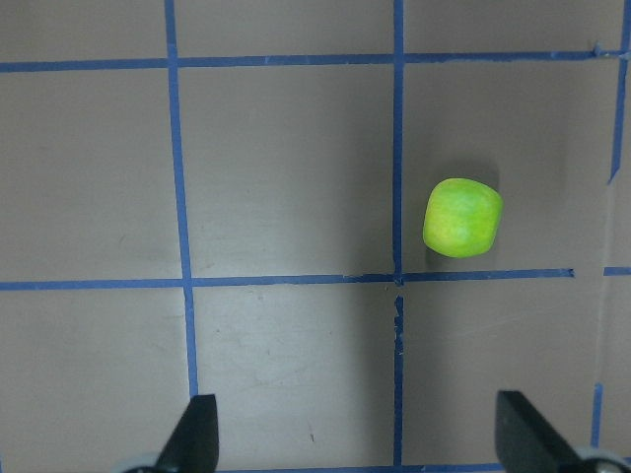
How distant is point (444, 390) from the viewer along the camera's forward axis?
0.542 meters

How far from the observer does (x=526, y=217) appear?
0.516m

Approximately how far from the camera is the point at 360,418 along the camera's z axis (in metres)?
0.545

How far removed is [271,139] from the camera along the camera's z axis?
0.498m

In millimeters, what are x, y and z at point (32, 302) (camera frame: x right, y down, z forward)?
(-325, 72, 519)

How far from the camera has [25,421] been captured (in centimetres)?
53.9

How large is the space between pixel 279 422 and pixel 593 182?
0.453 meters

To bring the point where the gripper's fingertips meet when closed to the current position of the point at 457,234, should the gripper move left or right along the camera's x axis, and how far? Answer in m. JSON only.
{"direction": "right", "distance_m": 0.129}

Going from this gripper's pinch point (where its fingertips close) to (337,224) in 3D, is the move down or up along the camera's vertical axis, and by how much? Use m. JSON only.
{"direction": "up", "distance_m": 0.073}

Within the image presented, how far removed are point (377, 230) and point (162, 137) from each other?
256 mm

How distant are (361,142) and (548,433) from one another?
0.414 meters

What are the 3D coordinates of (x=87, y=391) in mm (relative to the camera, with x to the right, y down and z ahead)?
(-271, 180, 535)

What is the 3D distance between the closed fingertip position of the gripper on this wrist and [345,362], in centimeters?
38.5

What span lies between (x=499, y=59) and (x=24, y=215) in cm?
54.5

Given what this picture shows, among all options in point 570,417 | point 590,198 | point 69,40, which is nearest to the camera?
point 69,40

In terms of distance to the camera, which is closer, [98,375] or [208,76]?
[208,76]

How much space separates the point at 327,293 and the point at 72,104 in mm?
344

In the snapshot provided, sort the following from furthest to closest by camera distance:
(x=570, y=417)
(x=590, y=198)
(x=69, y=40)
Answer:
(x=570, y=417), (x=590, y=198), (x=69, y=40)

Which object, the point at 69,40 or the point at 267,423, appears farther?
the point at 267,423

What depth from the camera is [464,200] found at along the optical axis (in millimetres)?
461

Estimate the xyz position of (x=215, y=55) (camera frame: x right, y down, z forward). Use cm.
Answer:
(-10.9, -19.4, 48.4)

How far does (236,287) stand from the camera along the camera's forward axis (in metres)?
0.520

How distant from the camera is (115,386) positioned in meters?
0.535

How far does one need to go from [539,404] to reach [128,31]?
627 millimetres

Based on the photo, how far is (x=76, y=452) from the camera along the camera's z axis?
54.6cm

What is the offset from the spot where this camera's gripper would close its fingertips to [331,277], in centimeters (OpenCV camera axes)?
(0.3, -1.3, 36.0)

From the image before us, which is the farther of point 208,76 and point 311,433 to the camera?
point 311,433
